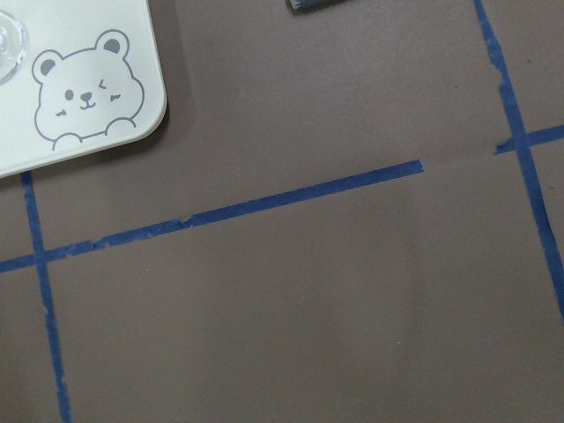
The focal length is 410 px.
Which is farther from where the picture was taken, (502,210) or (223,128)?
(223,128)

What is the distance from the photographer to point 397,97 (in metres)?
0.314

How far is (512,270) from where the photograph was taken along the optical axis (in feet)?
0.967

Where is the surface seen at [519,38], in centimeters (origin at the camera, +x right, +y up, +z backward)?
(17.7, 12.9, -30.4)

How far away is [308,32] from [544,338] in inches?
11.41

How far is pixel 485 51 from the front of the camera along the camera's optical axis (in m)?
0.307

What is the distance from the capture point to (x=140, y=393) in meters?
0.328

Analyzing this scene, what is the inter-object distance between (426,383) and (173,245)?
0.725ft

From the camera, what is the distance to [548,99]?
29.9 centimetres

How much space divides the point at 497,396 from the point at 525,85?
0.228m

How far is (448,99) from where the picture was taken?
309 mm

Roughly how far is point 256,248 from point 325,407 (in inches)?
5.17

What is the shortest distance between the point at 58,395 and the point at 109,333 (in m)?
0.068

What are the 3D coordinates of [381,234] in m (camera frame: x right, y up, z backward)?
(0.074, -0.019, -0.309)

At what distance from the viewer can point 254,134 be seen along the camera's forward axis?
1.078 feet

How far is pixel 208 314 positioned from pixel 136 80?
0.203 meters

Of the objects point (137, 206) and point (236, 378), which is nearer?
point (236, 378)

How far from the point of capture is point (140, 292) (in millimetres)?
333

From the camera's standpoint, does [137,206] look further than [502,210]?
Yes

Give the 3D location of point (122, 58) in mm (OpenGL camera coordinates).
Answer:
(-136, 129, -347)

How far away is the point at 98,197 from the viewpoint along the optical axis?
34.4cm
